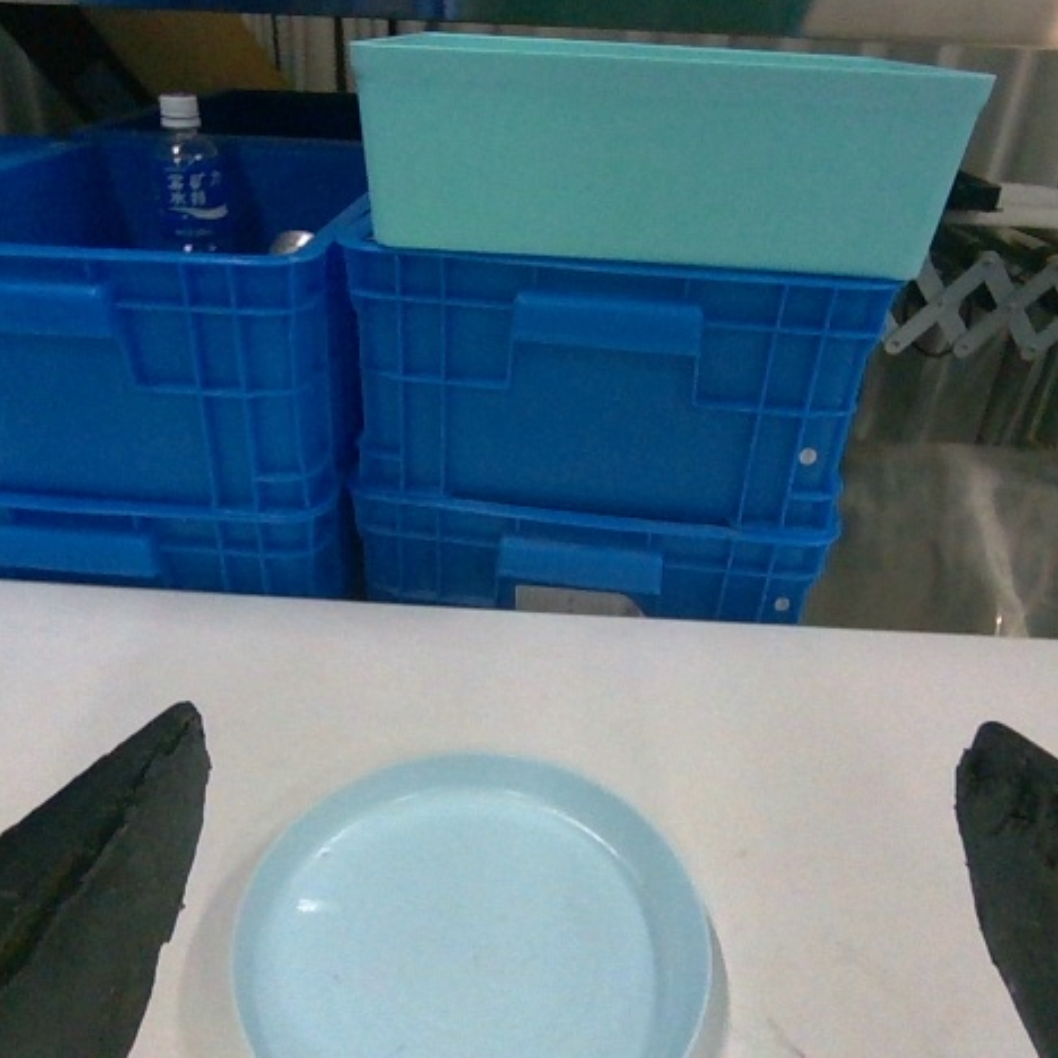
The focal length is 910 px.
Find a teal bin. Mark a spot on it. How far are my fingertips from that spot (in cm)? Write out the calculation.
Where the fingertips would meet: at (580, 740), depth ≈ 10.1 cm
Teal bin: at (654, 141), depth ≈ 45.6 cm
Forward = object depth − fingertip depth = 45.6 − 10.1 = 35.5 cm
Right of the fingertips ≈ 6.9 cm
Down from the fingertips ≈ -22.3 cm
Total distance = √(forward² + right² + down²) = √(35.5² + 6.9² + (-22.3)²) = 42.5 cm
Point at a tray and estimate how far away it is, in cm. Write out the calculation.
Position in the image: (473, 923)
Edges: (240, 906), (701, 906)
Apparent size = 701 − 240 = 461 px
Physical size ≈ 18.6 cm
Depth = focal length × physical size / apparent size = 910 × 18.6 / 461 = 36.7 cm
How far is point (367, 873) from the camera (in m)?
0.391
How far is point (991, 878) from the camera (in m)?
0.097
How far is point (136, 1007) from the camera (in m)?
0.087
